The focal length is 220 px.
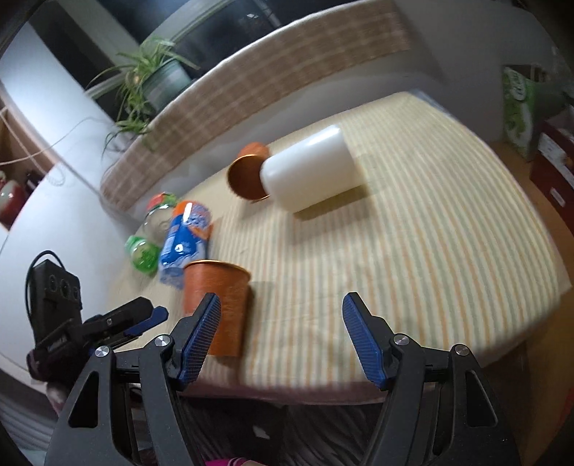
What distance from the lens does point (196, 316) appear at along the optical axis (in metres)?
0.089

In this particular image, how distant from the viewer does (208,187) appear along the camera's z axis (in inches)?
17.47

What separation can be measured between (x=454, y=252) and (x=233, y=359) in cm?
22.4

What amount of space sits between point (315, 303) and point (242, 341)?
0.083 meters

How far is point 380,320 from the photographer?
0.085 metres

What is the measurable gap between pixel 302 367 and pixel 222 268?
0.111 metres

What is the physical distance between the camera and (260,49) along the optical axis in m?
0.300

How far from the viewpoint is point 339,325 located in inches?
6.50

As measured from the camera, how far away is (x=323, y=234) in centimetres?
22.7

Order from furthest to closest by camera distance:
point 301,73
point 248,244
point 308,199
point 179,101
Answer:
point 179,101, point 301,73, point 248,244, point 308,199

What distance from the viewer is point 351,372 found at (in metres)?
0.138

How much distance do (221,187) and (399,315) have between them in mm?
370

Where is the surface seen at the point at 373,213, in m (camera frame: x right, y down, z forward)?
(0.086, -0.020, 0.210)

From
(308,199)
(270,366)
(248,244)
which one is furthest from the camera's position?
(248,244)

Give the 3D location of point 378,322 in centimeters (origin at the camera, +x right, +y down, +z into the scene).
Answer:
(3.9, 3.8, 8.4)

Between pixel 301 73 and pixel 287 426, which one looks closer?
pixel 287 426

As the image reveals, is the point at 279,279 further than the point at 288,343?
Yes

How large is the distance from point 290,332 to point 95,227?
2.294 ft

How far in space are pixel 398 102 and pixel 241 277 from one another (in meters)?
0.362

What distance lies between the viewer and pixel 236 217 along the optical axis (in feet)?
1.063

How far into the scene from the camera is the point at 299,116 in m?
0.416

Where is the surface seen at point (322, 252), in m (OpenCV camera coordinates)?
(0.034, 0.019, 0.216)

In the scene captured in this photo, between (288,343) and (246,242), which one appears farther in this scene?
(246,242)
